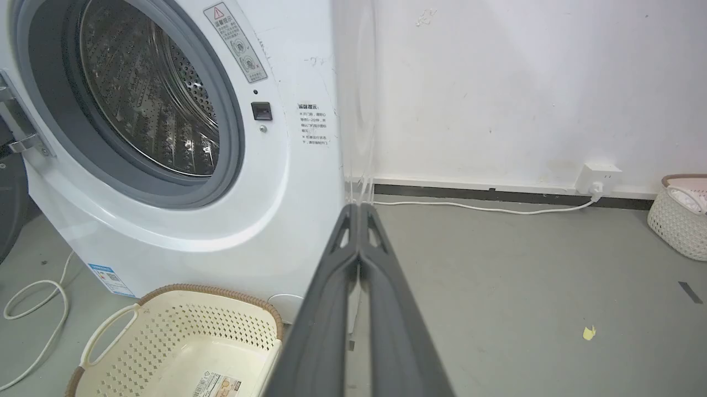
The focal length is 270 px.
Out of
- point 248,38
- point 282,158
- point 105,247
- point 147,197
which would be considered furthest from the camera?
point 105,247

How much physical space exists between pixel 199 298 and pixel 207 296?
21mm

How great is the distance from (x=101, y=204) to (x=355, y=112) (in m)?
0.495

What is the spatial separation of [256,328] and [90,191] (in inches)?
15.49

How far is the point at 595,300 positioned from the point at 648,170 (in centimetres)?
50.5

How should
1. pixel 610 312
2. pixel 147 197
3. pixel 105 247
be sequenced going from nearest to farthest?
pixel 147 197, pixel 105 247, pixel 610 312

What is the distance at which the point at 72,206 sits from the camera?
47.0 centimetres

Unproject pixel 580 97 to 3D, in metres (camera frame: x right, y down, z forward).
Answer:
(0.628, -0.263, 0.714)

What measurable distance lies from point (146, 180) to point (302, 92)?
38.0 cm

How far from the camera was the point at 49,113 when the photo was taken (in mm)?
382

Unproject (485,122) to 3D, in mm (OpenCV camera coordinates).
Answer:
(395, -212, 791)

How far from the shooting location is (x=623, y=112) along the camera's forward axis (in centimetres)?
71.6

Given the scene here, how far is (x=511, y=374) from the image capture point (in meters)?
0.502

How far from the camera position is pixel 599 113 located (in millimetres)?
728

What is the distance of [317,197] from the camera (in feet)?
1.175

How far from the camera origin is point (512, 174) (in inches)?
33.99

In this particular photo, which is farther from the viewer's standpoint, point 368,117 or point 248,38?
point 368,117

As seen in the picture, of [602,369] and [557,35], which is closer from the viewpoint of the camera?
[602,369]

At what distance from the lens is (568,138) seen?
77.7 cm

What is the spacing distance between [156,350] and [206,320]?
0.106 metres

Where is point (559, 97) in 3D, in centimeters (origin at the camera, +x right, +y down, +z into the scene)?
(57.2, -26.5, 72.2)

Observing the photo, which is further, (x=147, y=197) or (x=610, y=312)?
(x=610, y=312)

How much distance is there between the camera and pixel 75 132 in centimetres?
41.9
